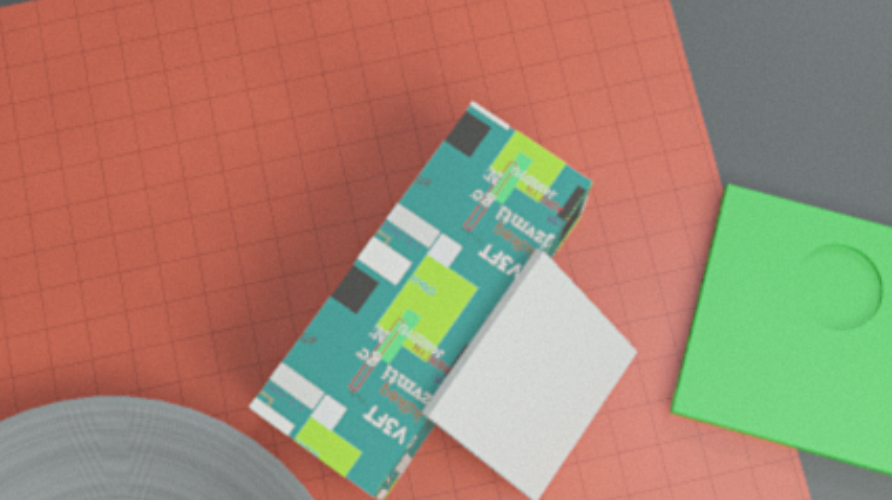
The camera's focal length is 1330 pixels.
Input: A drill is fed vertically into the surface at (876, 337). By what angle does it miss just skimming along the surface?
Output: 90 degrees
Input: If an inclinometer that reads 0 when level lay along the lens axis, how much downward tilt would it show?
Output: 78 degrees
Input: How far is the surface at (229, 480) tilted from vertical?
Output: 61 degrees
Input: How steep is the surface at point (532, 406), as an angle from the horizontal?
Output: 52 degrees
